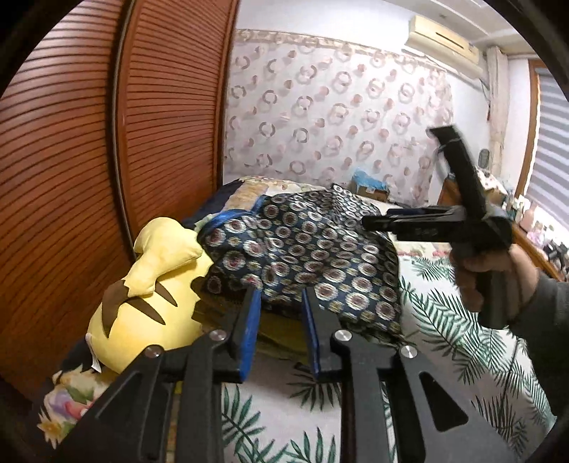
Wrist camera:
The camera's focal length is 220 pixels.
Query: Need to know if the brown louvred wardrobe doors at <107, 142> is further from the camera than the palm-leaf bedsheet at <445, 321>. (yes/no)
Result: yes
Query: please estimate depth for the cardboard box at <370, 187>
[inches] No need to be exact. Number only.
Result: 72
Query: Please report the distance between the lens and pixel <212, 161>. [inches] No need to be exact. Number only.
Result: 44
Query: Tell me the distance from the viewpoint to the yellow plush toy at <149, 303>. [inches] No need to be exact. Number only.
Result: 12
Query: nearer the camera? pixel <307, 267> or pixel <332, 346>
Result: pixel <332, 346>
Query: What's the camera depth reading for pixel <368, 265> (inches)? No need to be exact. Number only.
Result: 7
